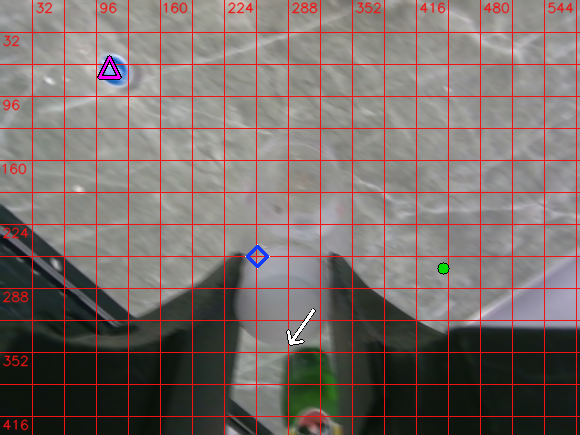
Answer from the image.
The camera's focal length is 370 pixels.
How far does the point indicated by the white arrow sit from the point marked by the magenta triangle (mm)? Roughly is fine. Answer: 334mm.
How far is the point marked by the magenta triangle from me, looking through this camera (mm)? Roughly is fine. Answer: 348mm.
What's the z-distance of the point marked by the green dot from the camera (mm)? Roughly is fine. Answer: 440mm.
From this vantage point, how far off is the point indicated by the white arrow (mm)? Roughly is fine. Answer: 130mm.
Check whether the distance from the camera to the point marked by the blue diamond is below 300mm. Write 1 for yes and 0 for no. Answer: 1
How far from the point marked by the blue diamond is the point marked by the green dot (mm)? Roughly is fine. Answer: 371mm.
